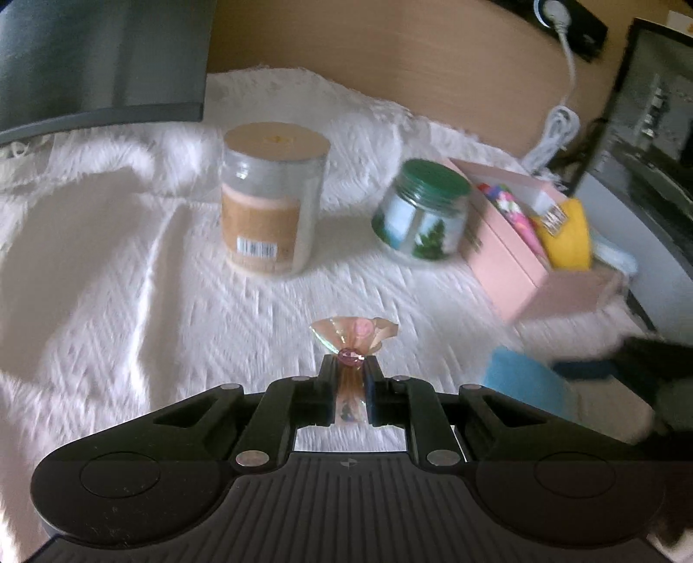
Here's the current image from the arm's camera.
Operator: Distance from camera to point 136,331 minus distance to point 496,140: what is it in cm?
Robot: -26 cm
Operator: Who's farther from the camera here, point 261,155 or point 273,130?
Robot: point 273,130
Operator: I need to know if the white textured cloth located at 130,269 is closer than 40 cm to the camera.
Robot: yep
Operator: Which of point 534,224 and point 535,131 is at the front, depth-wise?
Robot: point 534,224
